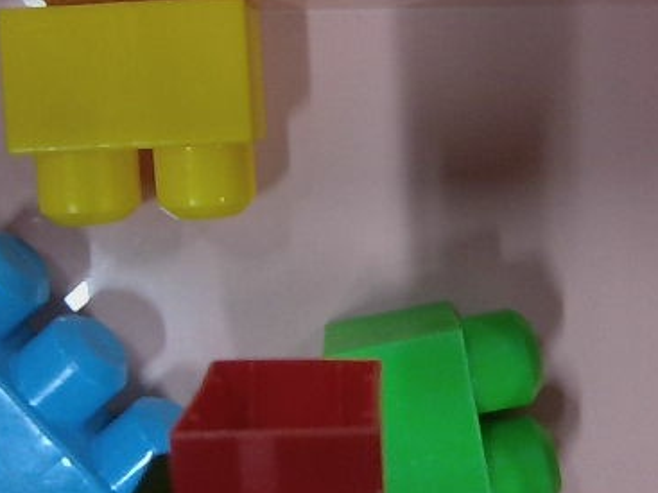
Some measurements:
need to line up on the red block at (x=277, y=445), how much each way
Report lengths in cm. Count right and up as positive.
[-2.8, 1.8]
How far away from the viewer does the red block at (x=277, y=445) sit? Report lengths in cm.
12.9
